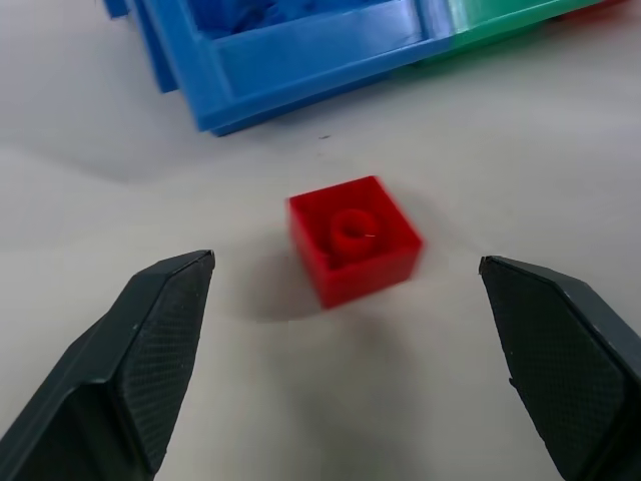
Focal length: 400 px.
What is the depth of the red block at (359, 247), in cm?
13.2
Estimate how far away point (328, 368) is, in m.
0.11
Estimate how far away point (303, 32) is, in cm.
15.5
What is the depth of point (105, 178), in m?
0.17
